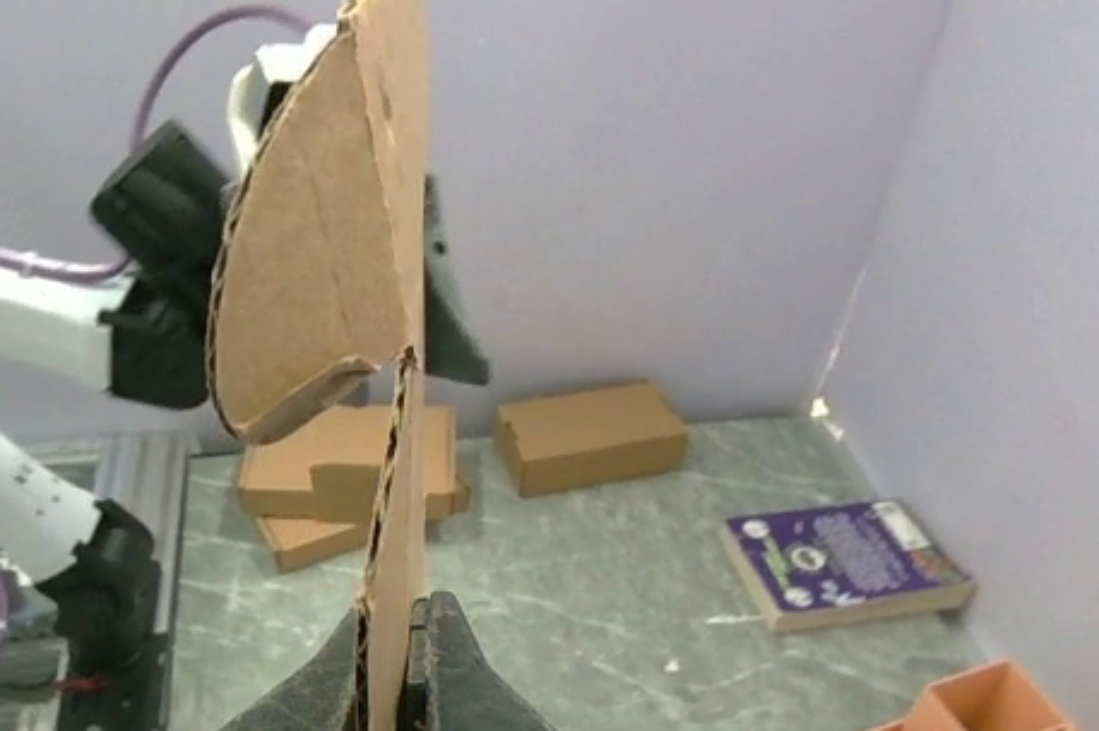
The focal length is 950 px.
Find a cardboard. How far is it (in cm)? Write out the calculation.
Location: (563, 443)
Opposite edges: (500, 454), (680, 421)
Size in pixels = √((680 − 500)² + (454 − 421)²) = 183 px
Real size ≈ 19.3 cm
Distance from the camera = focal length × real size / size in pixels = 950 × 19.3 / 183 = 100.2 cm
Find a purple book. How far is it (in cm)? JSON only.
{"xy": [826, 563], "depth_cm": 89.8}
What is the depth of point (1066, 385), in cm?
74.8
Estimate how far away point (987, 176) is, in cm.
80.8
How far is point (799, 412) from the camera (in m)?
1.130
